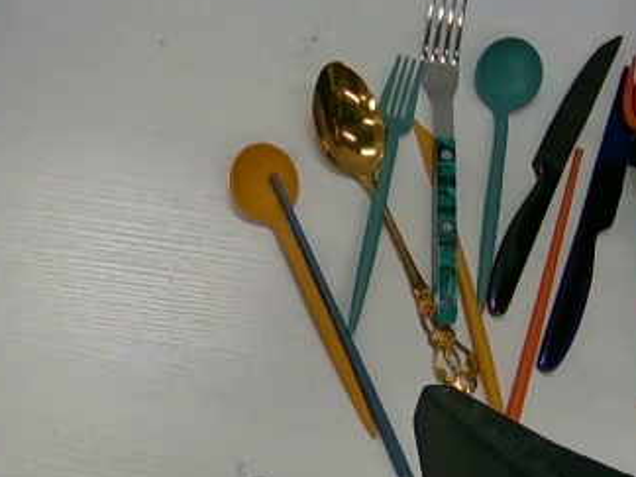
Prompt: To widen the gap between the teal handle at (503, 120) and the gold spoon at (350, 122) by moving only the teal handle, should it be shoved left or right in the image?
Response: right

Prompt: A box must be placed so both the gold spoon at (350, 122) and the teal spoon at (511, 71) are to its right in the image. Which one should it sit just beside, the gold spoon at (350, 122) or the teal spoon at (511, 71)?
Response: the gold spoon

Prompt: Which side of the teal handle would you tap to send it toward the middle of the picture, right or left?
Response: right

